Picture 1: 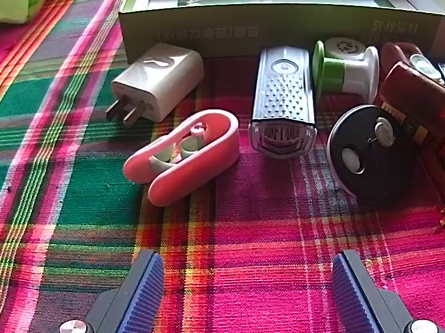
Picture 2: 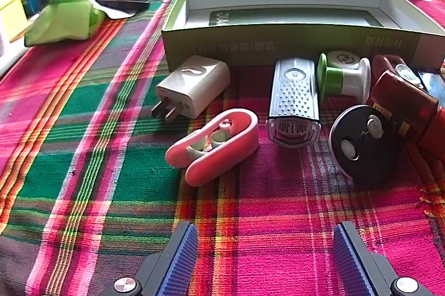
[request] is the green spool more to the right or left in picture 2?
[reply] right
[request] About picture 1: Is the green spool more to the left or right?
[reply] right
